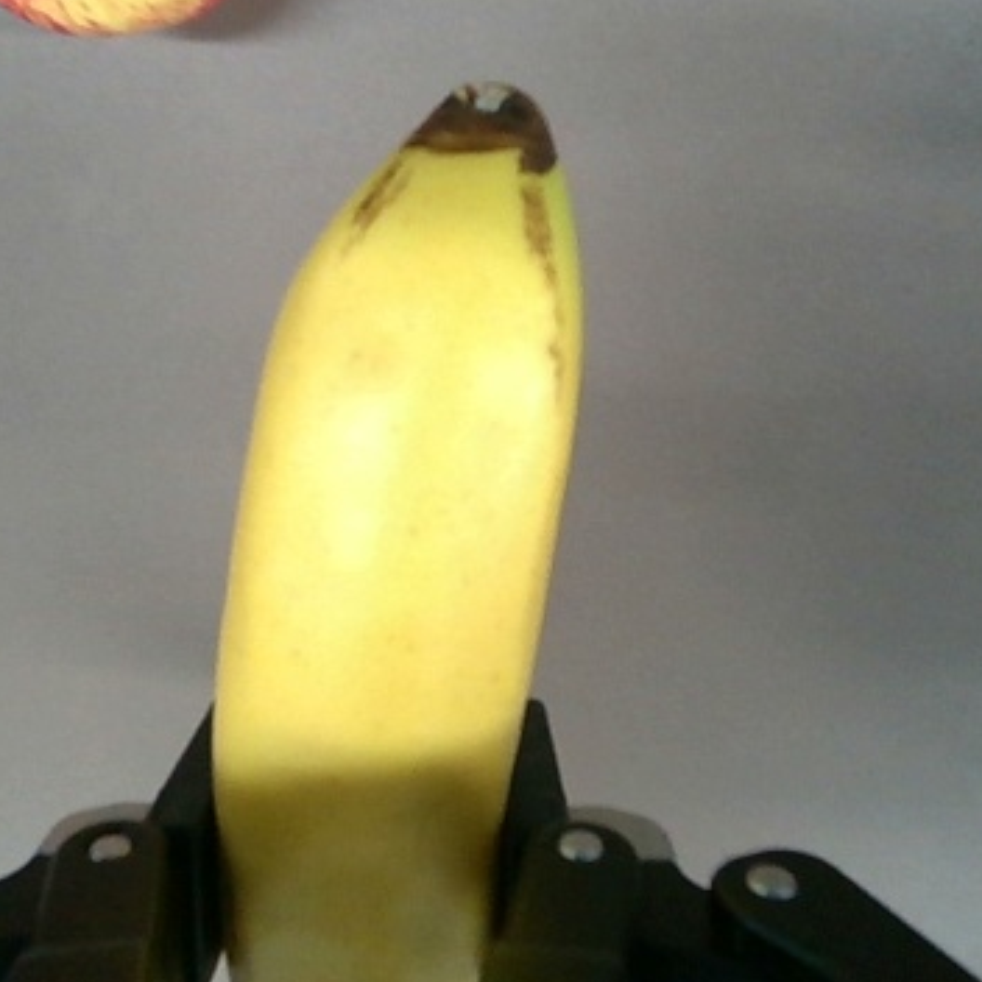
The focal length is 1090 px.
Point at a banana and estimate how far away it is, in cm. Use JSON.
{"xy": [405, 481], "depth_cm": 11.0}
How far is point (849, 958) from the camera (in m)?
0.097
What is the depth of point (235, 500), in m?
0.336
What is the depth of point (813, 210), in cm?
28.8
